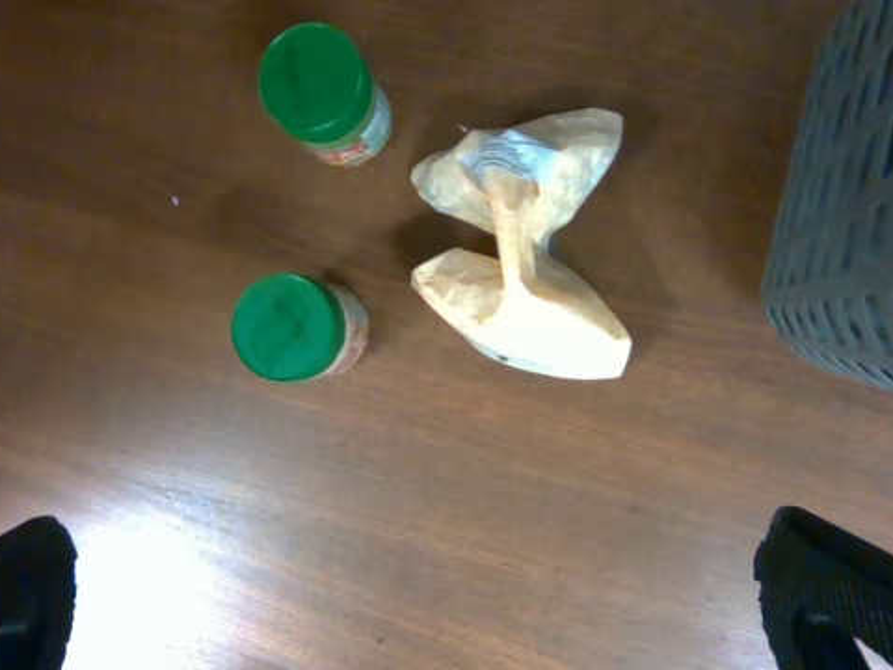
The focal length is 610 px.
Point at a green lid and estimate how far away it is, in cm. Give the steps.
Location: (289, 315)
Edge pixels: (233, 327), (345, 327)
Span in the image = 345 - 233 = 112 px
Physical span ~ 6.7 cm
Depth = focal length * physical span / span in the image = 610 * 6.7 / 112 = 36.5 cm
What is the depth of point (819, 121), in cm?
33.0
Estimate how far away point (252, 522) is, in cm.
45.1
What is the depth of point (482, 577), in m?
0.427
